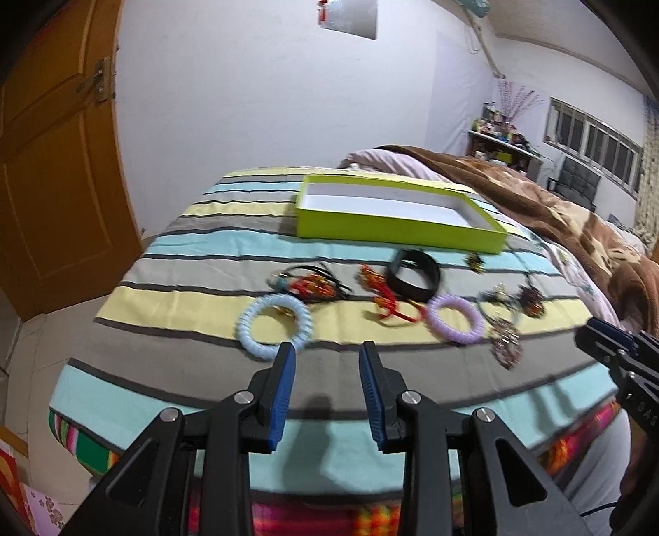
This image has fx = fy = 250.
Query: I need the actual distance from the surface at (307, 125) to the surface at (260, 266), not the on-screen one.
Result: 131.3 cm.
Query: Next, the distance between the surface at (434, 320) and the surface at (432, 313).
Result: 0.6 cm.
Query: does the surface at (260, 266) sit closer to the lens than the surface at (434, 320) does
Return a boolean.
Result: False
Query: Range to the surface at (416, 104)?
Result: 143.3 cm.
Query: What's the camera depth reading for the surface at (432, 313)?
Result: 19.1 cm.
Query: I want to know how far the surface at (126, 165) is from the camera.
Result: 85.9 cm.
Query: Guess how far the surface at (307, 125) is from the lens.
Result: 122.2 cm.
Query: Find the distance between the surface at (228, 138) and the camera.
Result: 106.8 cm.
